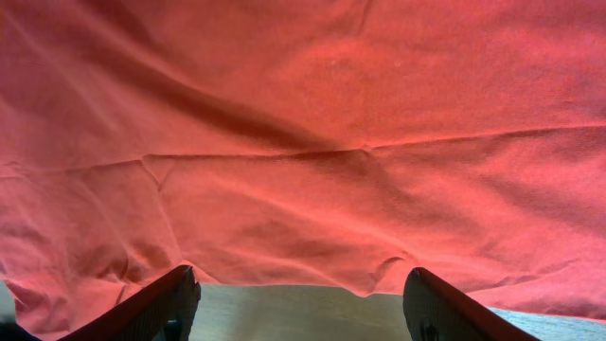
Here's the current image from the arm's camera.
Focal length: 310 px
- how far left-right is the wrinkled orange cloth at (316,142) relative to the hand
Roughly is fine. Reply in plain English.
- The lateral offset of the wrinkled orange cloth from the gripper fingertips is 10 millimetres right.
- How much approach distance remains between the fingertips and the wrinkled orange cloth? Roughly is fine. Reply in plain English.
- The gripper's remaining advance to be level with the wrinkled orange cloth is 116 millimetres.
